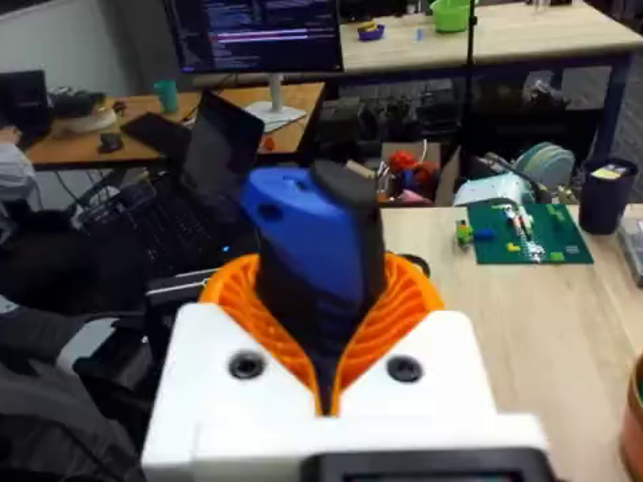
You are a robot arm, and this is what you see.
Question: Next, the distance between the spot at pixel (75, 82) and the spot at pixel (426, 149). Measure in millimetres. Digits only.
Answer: 2446

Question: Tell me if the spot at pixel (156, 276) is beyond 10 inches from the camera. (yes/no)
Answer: Yes

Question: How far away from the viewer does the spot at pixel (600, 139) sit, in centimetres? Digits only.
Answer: 222.8

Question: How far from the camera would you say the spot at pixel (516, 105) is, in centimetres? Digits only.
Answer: 245.9

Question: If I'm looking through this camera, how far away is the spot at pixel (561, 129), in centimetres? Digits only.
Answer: 212.1

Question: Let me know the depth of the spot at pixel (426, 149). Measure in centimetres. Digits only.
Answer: 130.7

